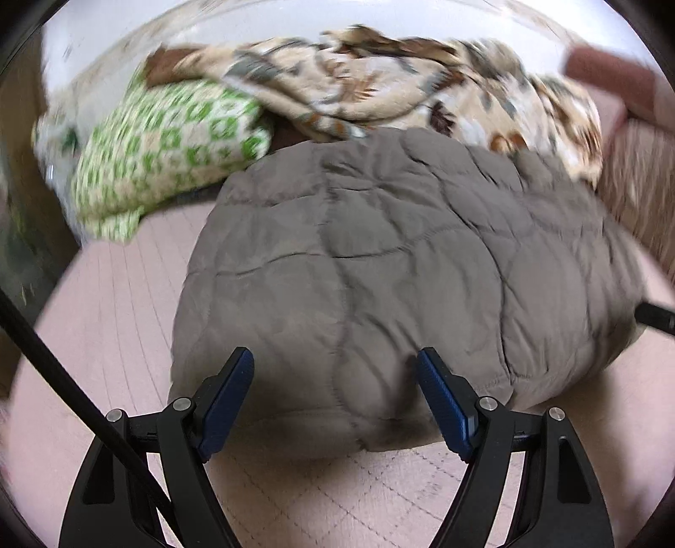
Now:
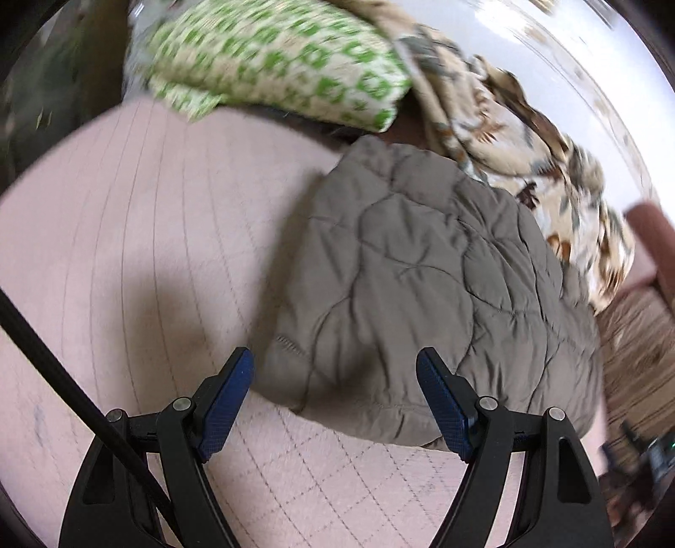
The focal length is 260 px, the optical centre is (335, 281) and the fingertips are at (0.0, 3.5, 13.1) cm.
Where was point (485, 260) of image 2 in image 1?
[352, 213]
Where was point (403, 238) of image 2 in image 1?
[245, 248]
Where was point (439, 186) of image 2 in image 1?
[294, 174]
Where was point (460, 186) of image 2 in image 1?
[325, 158]
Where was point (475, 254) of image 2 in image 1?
[337, 214]
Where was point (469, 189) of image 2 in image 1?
[334, 154]
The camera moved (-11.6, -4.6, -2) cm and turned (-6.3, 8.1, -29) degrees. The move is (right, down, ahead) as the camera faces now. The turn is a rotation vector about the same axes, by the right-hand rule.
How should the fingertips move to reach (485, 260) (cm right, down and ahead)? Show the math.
In image 1: (352, 213)
Lens distortion: too large to triangulate
Depth ~ 20.4 cm
Right of the camera ~ 13.4 cm
Down from the camera ~ -1.8 cm
Offset = (right, down, depth) - fingertips = (13.4, -1.8, 20.4) - (0.0, 3.5, 13.1) = (13.4, -5.3, 7.3) cm
Between the fingers? no
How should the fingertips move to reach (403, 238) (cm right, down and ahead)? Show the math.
In image 1: (245, 248)
Lens distortion: small
Without the rotation = (245, 248) rotated by (6.3, -8.1, 29) degrees = (237, 164)
Shift in x = 237 - 403 = -166 px
Pixels from centre = 237 - 335 = -98 px
Depth = (focal length * move right - pixels from centre * move ahead) / shift = (260 * (-11.6) - (-98) * (-2)) / (-166) = (-3016 - 196) / (-166) = -3212 / (-166) = 19.3 cm
Right of the camera ~ 5.2 cm
Down from the camera ~ -3.3 cm
Offset = (right, down, depth) - fingertips = (5.2, -3.3, 19.3) - (0.0, 3.5, 13.1) = (5.2, -6.8, 6.2) cm
Between the fingers? no
